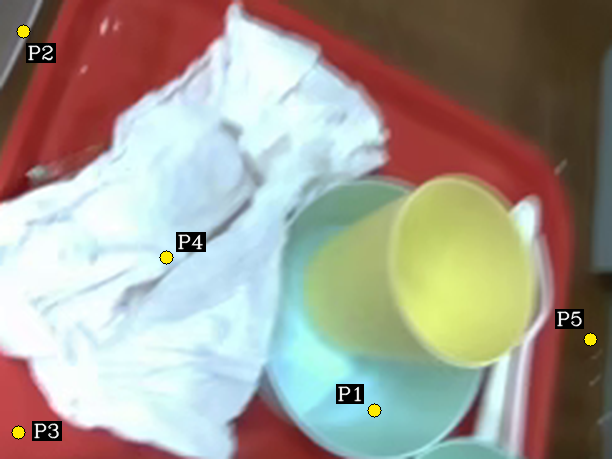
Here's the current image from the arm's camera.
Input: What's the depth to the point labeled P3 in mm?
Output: About 315 millimetres from the camera.
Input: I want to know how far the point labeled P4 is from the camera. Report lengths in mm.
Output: 338 millimetres.
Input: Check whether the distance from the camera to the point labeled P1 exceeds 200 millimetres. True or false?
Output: true
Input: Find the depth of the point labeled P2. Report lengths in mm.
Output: 332 millimetres, roughly.
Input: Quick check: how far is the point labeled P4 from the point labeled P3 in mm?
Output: About 84 millimetres.
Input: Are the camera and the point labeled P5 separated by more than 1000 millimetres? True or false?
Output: false
